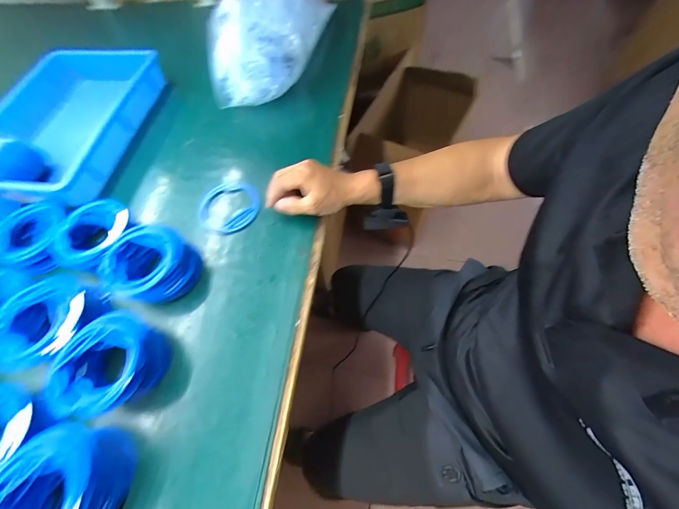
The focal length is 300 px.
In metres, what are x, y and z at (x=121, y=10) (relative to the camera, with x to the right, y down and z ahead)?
(-0.563, -0.630, 0.761)

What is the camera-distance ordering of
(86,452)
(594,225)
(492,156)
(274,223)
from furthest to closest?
(274,223), (492,156), (86,452), (594,225)

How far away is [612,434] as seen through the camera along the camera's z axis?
0.595 ft

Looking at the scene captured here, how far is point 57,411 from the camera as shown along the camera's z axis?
1.031 feet

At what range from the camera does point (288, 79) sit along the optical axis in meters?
0.578

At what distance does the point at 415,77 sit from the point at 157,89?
0.957 m

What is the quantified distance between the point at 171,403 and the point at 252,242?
23.1cm

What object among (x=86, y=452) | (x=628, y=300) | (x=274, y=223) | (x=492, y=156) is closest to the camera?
(x=628, y=300)

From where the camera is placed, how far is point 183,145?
1.819 feet

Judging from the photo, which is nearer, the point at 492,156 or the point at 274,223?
the point at 492,156

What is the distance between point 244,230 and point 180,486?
32.1cm

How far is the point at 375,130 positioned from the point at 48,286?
113.7 centimetres

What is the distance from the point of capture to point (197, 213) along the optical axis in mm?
480

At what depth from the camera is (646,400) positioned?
0.148 metres

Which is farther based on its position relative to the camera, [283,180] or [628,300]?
[283,180]

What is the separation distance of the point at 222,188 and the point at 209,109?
0.185 metres

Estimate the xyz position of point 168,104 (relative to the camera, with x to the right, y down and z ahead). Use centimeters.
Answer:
(-34.0, -29.9, 58.7)

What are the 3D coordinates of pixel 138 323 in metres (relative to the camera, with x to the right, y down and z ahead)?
(-0.253, 0.087, 0.372)

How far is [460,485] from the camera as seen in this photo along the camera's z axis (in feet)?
1.449

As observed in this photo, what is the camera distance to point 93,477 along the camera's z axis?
295 mm

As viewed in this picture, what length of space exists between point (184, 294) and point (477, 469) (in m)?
0.493

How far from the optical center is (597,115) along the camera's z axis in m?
0.256

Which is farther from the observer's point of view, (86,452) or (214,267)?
(214,267)
